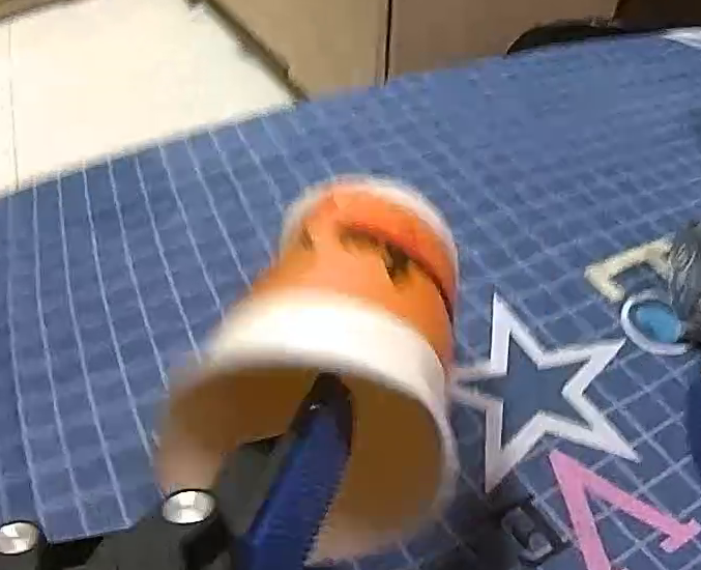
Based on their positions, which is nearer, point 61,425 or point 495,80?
point 61,425

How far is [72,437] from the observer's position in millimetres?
177

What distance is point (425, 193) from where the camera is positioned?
0.253 m

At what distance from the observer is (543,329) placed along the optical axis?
0.200m

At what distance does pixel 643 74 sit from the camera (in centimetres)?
33.1

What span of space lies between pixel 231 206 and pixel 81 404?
0.333 ft

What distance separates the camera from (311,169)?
0.266 metres

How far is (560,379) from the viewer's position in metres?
0.186

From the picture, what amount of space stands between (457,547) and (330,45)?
1021 millimetres

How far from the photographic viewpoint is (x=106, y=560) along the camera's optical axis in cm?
7.8

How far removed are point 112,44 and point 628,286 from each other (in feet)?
5.611

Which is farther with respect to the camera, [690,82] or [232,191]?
[690,82]

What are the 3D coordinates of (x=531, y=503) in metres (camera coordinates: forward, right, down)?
(0.158, 0.045, 0.059)

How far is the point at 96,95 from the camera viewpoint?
139.2 cm

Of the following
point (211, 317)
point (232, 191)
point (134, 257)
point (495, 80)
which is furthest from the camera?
point (495, 80)

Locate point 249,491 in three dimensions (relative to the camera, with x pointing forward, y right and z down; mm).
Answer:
(85, -15, 28)

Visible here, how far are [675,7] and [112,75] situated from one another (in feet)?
4.248
